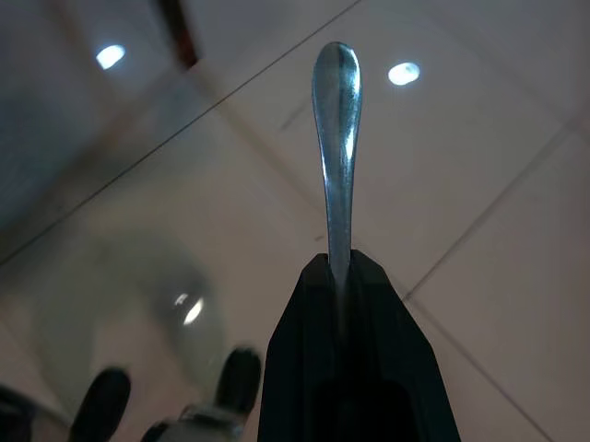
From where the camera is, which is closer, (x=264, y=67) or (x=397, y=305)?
(x=397, y=305)

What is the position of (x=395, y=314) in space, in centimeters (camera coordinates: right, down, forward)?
(2.1, 2.1, 7.8)

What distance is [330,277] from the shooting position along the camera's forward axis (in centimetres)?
9.0

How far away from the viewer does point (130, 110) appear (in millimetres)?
821

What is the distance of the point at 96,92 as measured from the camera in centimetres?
83.1

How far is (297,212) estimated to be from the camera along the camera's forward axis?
73.1 centimetres

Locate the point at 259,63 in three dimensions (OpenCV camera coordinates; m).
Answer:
(-0.079, -0.338, 0.831)

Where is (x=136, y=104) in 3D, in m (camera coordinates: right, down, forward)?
(-0.347, -0.244, 0.822)

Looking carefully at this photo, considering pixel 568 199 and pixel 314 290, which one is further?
pixel 568 199

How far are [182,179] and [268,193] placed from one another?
0.622 feet

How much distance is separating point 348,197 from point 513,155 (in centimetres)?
84.6

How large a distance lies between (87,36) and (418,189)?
2.673 feet

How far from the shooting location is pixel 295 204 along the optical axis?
0.74 meters

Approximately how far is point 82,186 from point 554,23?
114.7 cm

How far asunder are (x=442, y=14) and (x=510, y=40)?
16.9cm

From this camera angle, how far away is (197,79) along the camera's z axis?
823 mm

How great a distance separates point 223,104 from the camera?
0.81 metres

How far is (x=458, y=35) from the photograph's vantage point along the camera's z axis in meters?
0.87

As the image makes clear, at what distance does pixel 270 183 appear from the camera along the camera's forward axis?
75.8cm

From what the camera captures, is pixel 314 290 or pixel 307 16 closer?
pixel 314 290

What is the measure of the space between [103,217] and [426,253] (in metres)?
0.66
